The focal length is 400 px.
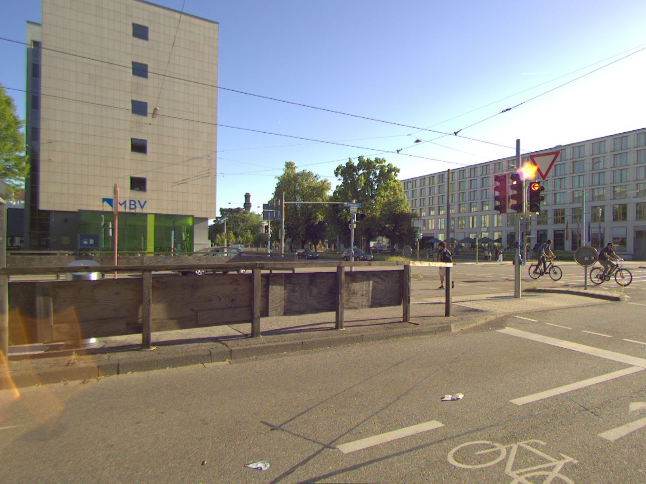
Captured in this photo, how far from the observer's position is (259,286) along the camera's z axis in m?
5.87

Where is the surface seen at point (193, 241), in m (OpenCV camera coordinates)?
(-12.34, -0.03, 38.48)

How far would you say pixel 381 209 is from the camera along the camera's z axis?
61.6 m

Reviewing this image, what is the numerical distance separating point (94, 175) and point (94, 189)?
110cm

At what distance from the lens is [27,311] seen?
4.58 meters

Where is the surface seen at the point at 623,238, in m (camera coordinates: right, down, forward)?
(55.68, -0.52, 71.67)

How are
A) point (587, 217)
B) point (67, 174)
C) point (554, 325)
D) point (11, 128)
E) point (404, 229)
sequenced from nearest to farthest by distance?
point (554, 325) < point (11, 128) < point (67, 174) < point (404, 229) < point (587, 217)

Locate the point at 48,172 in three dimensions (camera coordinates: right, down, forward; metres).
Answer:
(-22.34, -5.45, 33.33)

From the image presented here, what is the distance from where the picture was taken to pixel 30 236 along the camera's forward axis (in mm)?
44332

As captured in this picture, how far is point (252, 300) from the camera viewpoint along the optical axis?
5.73 m

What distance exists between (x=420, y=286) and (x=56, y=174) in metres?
32.7

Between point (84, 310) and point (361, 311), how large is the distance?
4850 mm

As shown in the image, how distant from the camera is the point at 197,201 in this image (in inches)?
1528

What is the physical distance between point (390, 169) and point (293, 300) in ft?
214

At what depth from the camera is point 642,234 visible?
69270mm

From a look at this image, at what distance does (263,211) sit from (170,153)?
10.9 m

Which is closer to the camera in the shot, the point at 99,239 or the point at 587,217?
the point at 99,239

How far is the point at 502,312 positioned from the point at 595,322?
1.70 meters

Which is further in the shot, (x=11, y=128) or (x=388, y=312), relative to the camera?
(x=11, y=128)

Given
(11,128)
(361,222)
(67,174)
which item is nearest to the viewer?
(11,128)

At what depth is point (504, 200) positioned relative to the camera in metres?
11.2

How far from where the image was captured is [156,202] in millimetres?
37113

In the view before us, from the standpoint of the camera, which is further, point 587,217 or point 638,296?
point 587,217
